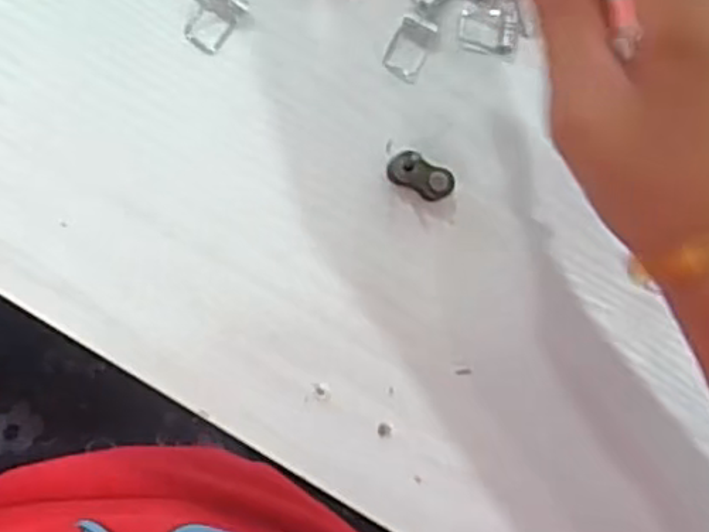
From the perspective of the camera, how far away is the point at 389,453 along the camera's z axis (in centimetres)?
31.1

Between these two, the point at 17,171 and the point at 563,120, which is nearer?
the point at 563,120

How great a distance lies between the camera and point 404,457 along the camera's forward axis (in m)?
0.312

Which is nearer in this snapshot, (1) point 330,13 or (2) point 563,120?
(2) point 563,120

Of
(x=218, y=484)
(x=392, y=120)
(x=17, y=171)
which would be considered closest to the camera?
(x=17, y=171)

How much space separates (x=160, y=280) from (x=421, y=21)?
13.4 centimetres

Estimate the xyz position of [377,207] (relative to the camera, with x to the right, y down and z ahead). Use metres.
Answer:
(0.008, -0.021, 0.320)

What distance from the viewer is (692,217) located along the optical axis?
0.225 m

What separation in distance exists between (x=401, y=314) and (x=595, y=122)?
0.113m

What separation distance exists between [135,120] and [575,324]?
17.8 centimetres

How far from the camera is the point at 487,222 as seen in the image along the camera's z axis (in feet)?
1.074

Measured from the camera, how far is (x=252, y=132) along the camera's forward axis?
31.3cm

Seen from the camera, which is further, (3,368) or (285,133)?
(3,368)

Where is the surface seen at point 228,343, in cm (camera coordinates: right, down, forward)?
(-4.4, 2.7, 30.3)

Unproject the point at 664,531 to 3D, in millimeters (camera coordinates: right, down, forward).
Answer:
(114, 98, 331)

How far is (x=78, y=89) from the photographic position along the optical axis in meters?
0.302

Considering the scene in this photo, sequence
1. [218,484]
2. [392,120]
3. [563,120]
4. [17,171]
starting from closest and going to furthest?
[563,120] < [17,171] < [392,120] < [218,484]

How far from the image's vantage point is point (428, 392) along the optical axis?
0.316 metres

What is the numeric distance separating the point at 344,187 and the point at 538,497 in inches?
5.23

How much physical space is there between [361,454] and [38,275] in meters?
0.127

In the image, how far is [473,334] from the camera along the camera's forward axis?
0.321 meters

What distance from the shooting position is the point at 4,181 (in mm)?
294

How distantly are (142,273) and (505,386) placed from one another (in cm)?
13.7
